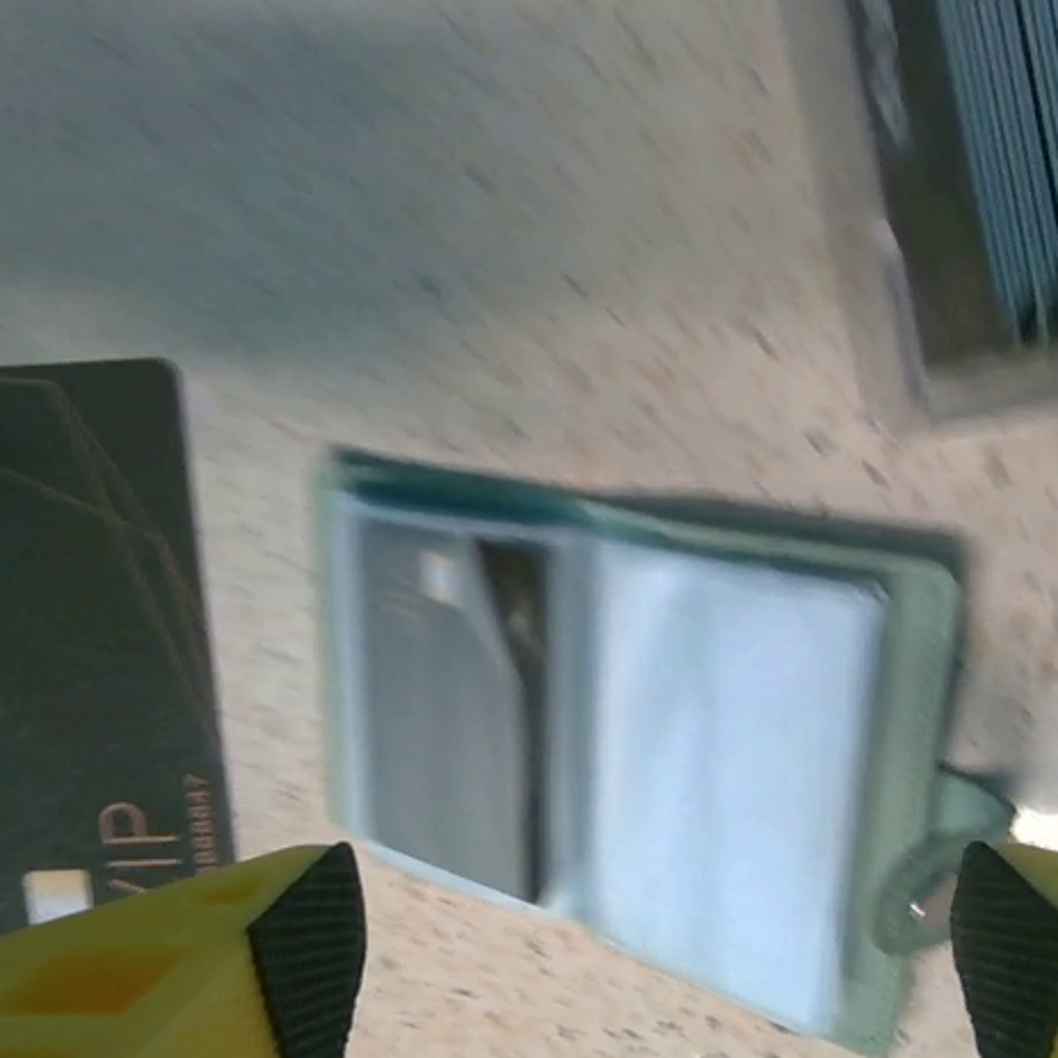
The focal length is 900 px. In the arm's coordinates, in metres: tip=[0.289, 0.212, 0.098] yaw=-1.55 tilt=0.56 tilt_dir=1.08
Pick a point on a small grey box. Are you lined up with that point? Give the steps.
Small grey box: at (1054, 186)
Spot straight below the gripper: (865, 672)
Gap right in the image ≈ 0.026 m
Gap up in the image ≈ 0.080 m
Image right, in the arm's axes = (cos(yaw), sin(yaw)) = (cos(-1.55), sin(-1.55)) = (0.021, -1.000)
Image up, in the arm's axes = (-sin(yaw), cos(yaw)) = (1.000, 0.021)
Move = gap right × image right + gap up × image up = 0.026 × (0.021, -1.000) + 0.080 × (1.000, 0.021) = (0.081, -0.024) m
Target = tip + move = (0.289, 0.212) + (0.081, -0.024) = (0.370, 0.188) m
Distance to move = √(0.081² + (-0.024)²) = 0.084 m
Lined up (within 0.02 m)? 0.084 ≥ 0.02, so no
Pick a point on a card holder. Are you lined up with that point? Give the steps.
Card holder: at (643, 752)
Spot straight below the gripper: (865, 672)
Gap right in the image ≈ -0.045 m
Gap up in the image ≈ -0.024 m
Image right, in the arm's axes = (cos(yaw), sin(yaw)) = (cos(-1.55), sin(-1.55)) = (0.021, -1.000)
Image up, in the arm's axes = (-sin(yaw), cos(yaw)) = (1.000, 0.021)
Move = gap right × image right + gap up × image up = -0.045 × (0.021, -1.000) + (-0.024) × (1.000, 0.021) = (-0.025, 0.044) m
Target = tip + move = (0.289, 0.212) + (-0.025, 0.044) = (0.264, 0.256) m
Distance to move = √((-0.025)² + 0.044²) = 0.051 m
Lined up (within 0.02 m)? 0.051 ≥ 0.02, so no
